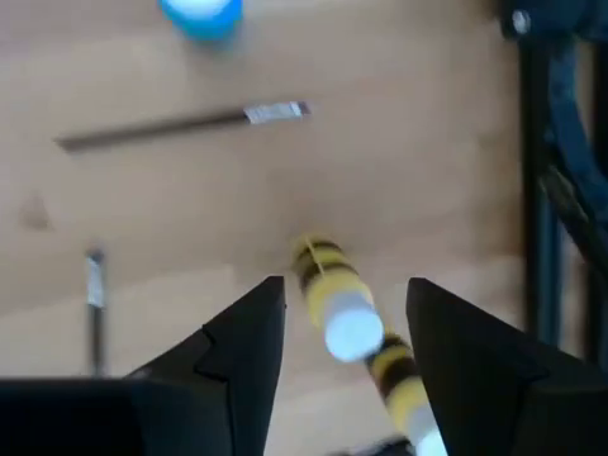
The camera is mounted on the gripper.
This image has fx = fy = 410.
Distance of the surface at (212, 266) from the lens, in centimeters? 27.0 cm
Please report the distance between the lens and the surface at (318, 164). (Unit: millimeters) 260 mm
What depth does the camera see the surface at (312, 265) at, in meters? 0.232 m
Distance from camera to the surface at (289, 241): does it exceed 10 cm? yes
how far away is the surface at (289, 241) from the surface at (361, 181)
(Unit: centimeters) 6.1 cm
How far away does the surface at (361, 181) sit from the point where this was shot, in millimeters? 268 mm
